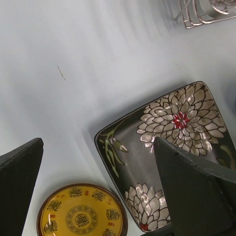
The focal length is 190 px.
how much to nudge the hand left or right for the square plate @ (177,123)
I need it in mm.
127 millimetres right.
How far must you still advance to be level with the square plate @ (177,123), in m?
0.110 metres.
